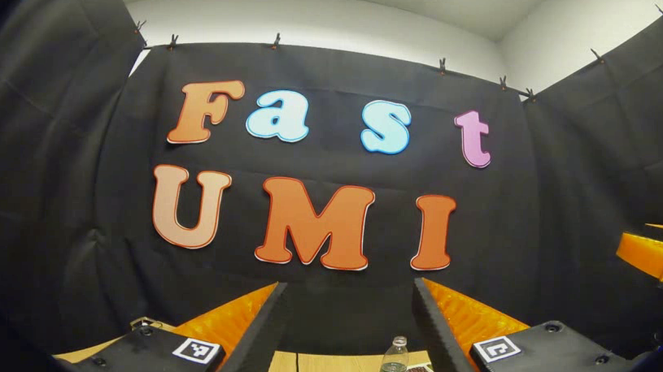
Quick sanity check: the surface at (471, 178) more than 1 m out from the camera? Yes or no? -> No.
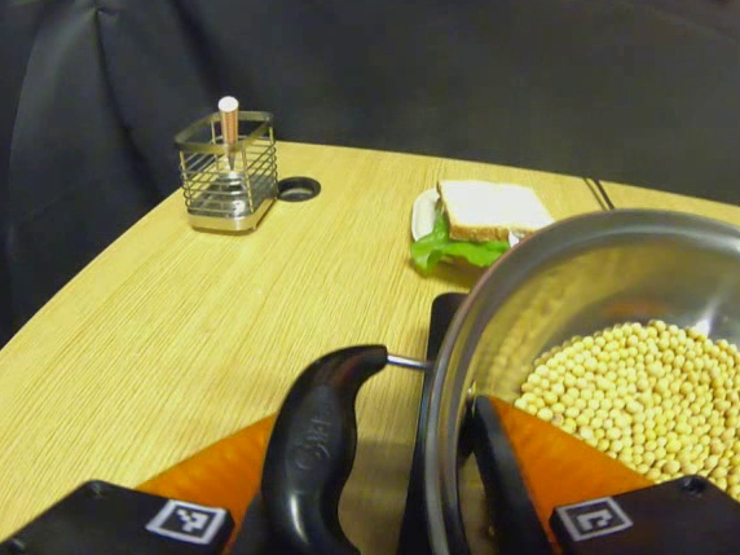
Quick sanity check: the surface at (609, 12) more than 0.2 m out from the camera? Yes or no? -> Yes.
